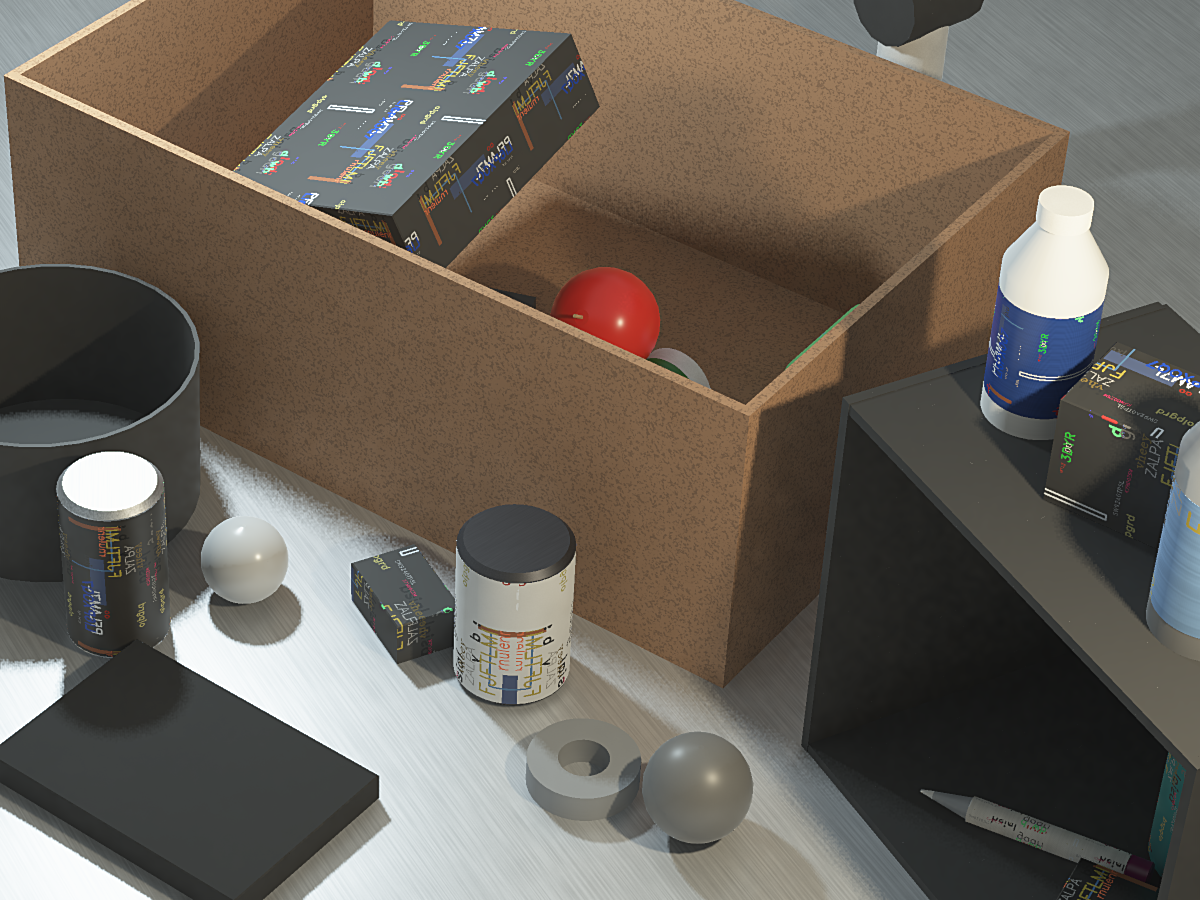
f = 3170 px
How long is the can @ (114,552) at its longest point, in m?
0.13m
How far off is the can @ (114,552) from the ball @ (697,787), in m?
0.39m
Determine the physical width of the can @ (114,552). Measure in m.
0.06m
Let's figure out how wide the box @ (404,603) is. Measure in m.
0.05m
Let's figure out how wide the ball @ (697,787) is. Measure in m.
0.07m
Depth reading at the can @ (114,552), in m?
1.95m
